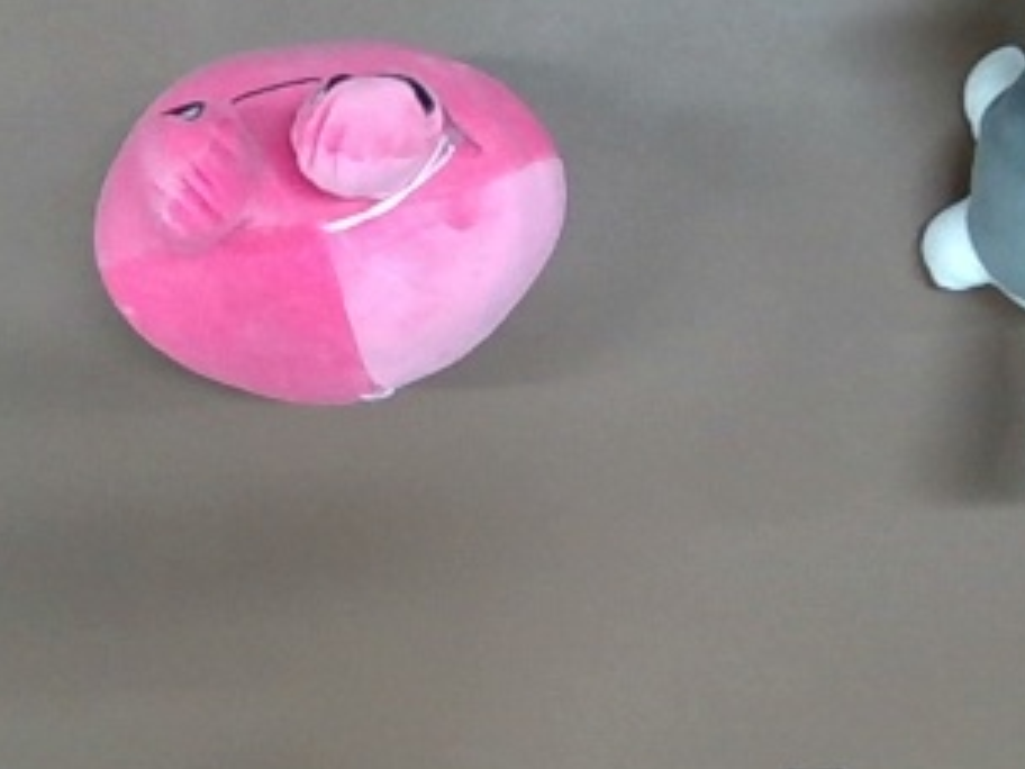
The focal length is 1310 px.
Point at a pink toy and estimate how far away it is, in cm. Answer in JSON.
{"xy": [325, 217], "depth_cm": 46.4}
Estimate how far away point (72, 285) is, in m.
0.619
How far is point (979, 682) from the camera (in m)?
0.647
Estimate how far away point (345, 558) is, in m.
0.640
